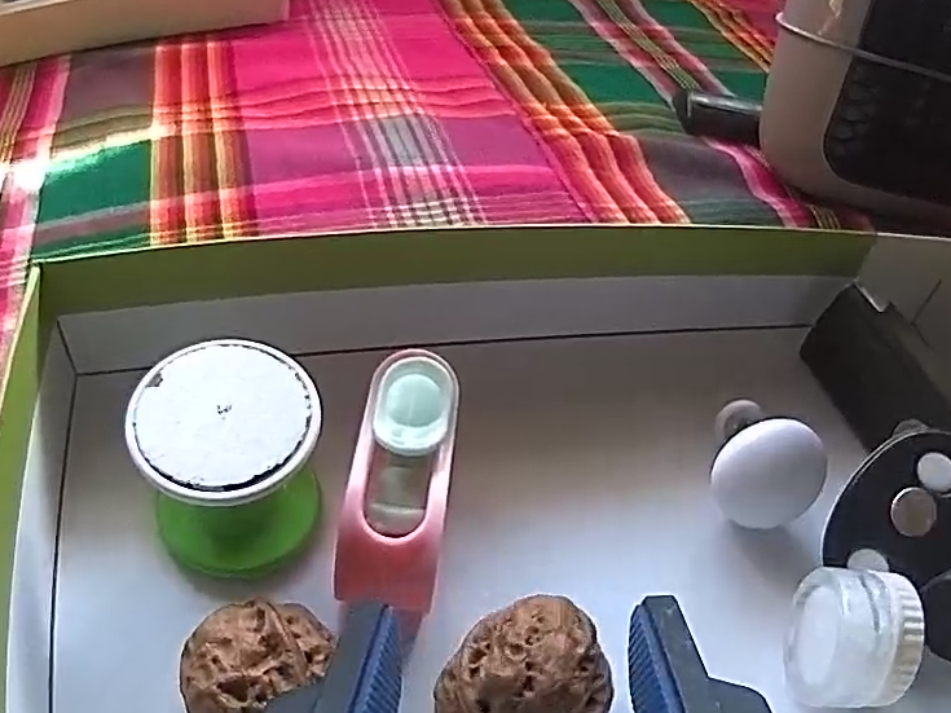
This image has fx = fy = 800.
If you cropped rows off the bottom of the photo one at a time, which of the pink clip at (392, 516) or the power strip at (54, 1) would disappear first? The pink clip
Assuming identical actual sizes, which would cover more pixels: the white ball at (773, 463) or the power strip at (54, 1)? The white ball
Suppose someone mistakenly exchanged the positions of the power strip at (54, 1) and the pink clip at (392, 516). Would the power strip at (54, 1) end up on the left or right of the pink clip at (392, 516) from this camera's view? Right
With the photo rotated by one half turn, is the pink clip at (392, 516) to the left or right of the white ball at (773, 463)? Right
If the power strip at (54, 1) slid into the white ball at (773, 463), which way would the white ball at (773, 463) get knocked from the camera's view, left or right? Right
